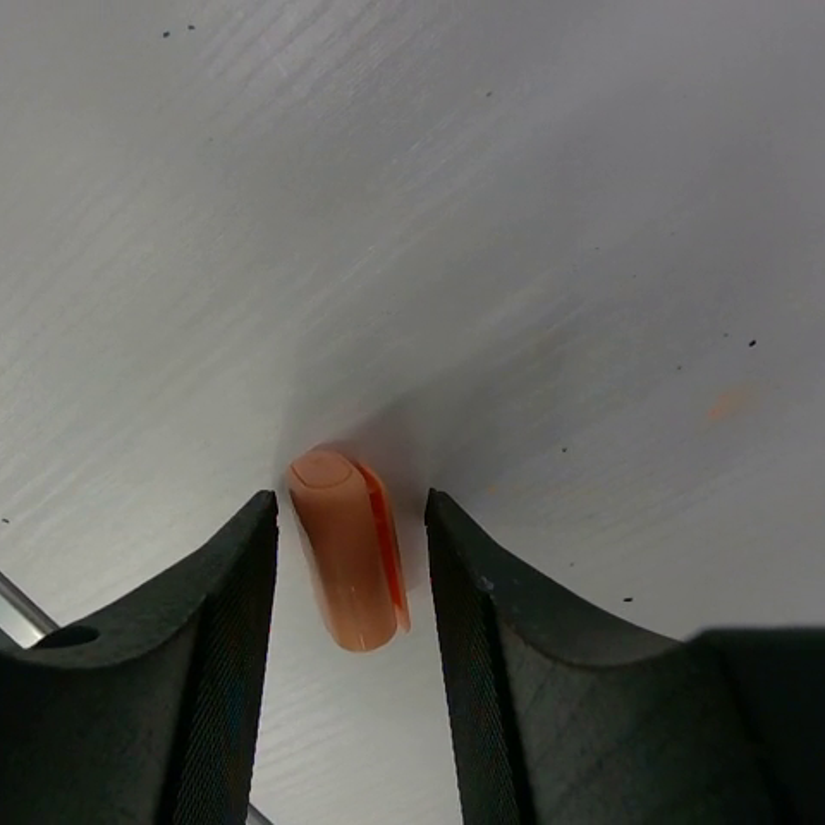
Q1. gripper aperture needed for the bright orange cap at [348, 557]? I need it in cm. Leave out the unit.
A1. 1.9

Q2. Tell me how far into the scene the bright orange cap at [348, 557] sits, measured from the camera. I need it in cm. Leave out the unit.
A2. 13.6

